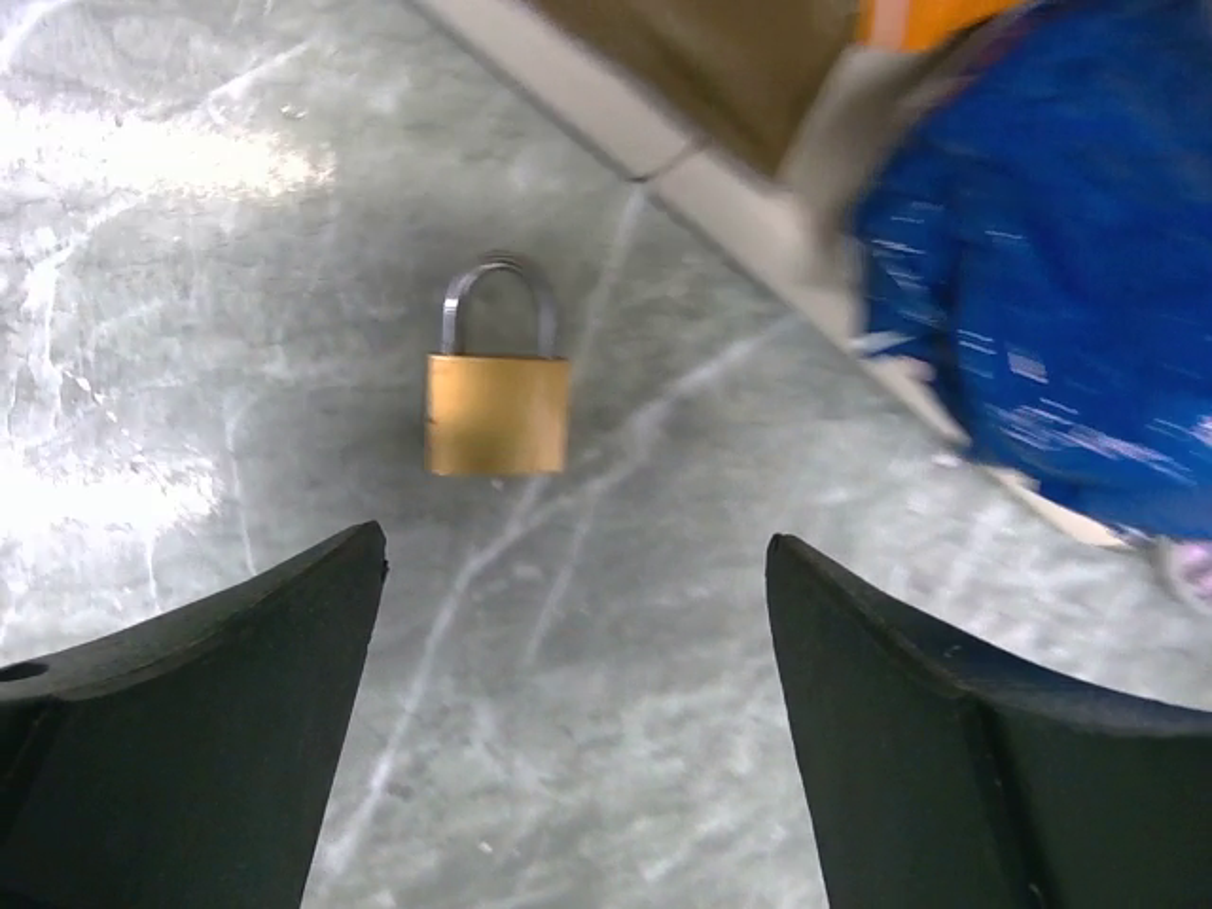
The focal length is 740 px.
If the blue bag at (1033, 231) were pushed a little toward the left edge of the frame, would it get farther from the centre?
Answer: no
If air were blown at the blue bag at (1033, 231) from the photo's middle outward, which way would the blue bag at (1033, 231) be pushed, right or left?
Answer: right
